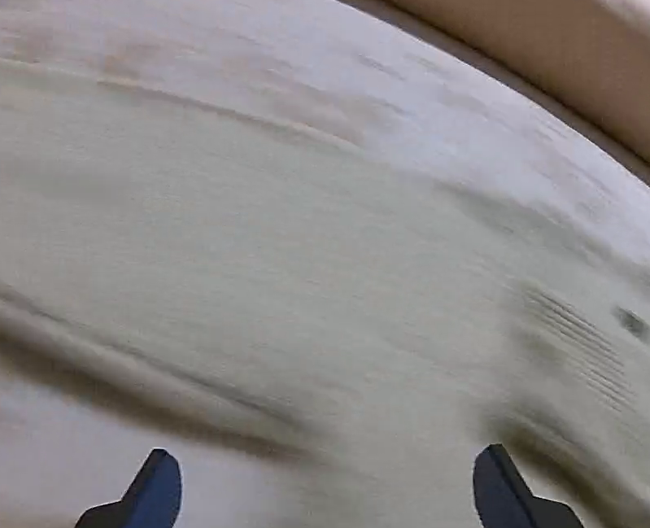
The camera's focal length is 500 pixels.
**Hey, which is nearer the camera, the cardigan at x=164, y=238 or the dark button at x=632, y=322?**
cardigan

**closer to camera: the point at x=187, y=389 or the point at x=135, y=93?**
point at x=187, y=389

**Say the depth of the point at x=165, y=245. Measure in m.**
0.216

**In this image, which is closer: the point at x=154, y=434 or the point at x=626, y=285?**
point at x=154, y=434

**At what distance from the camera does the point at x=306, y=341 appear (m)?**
0.197

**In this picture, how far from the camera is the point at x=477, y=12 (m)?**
0.531

